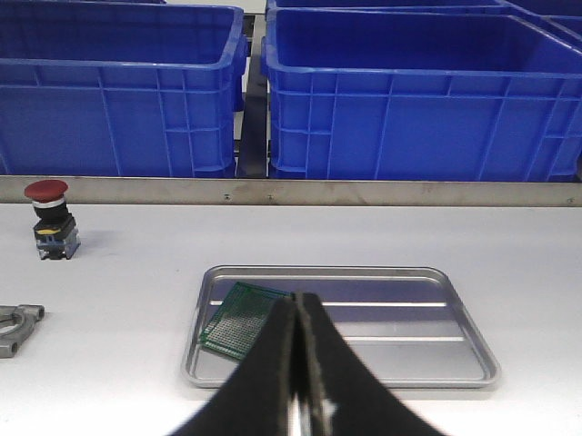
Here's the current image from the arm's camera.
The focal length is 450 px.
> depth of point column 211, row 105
0.530 metres
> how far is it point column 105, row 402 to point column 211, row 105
0.338 metres
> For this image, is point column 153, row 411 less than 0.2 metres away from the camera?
no
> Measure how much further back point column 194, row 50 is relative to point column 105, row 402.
0.473 metres
